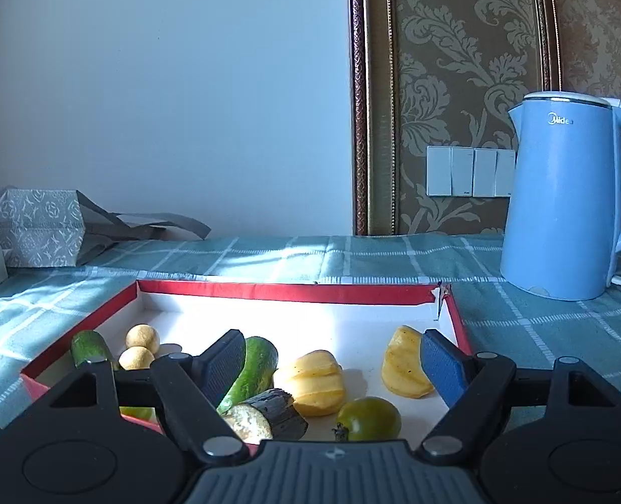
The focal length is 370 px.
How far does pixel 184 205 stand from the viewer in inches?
29.41

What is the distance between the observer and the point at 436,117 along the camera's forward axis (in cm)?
60.0

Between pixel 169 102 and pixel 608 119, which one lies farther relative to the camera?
pixel 169 102

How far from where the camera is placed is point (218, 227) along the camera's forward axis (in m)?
0.749

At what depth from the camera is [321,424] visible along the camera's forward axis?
222 mm

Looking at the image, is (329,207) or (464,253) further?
(329,207)

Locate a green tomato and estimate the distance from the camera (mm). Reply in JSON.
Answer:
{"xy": [369, 418], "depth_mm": 186}

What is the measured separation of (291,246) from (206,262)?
0.424 ft

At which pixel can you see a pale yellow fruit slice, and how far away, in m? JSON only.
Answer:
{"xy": [404, 368], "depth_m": 0.229}

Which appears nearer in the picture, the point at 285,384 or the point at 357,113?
the point at 285,384

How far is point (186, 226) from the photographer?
0.611m

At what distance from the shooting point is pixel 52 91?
2.347ft

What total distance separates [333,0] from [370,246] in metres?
0.460

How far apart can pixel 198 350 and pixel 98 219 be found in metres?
0.370

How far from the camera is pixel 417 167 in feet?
2.064

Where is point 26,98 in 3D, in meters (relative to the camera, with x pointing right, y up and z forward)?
(-0.769, 0.401, 0.727)

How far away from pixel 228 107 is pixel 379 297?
1.699 feet

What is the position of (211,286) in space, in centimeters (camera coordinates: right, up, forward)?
(-9.8, -3.4, 36.4)

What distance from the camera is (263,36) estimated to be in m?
0.626
